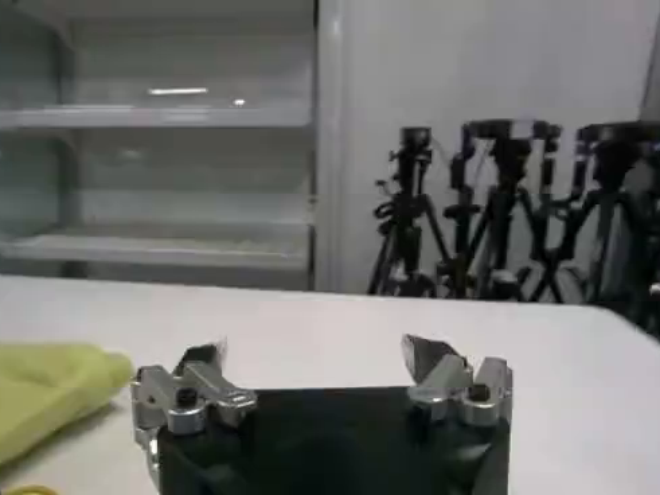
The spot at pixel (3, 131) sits 1.237 m from the camera.
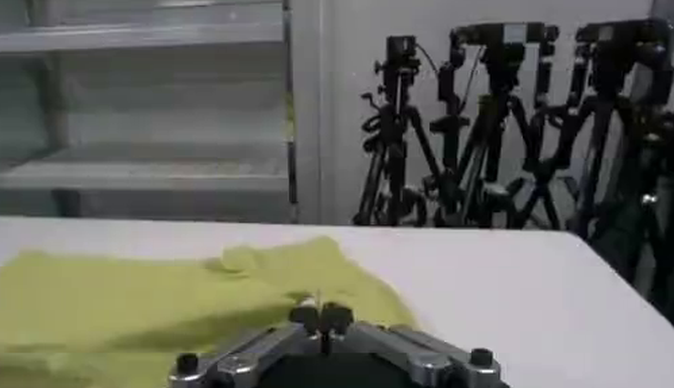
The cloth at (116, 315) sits 0.436 m from the camera.
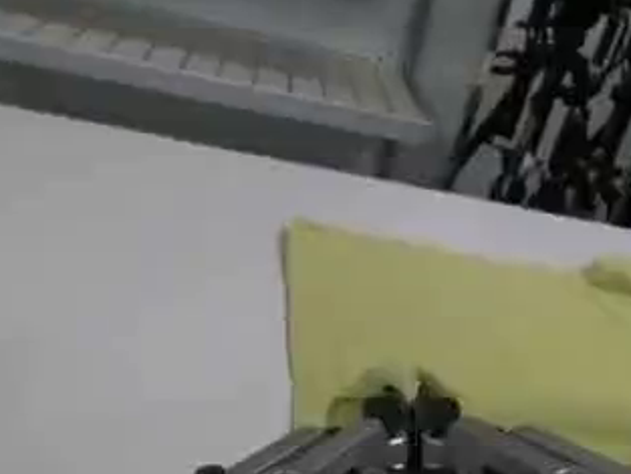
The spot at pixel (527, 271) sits 0.543 m from the camera.
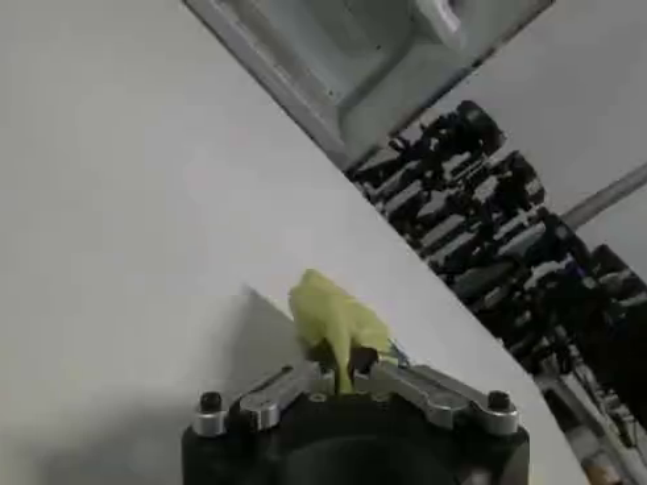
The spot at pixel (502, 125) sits 1.654 m from the camera.
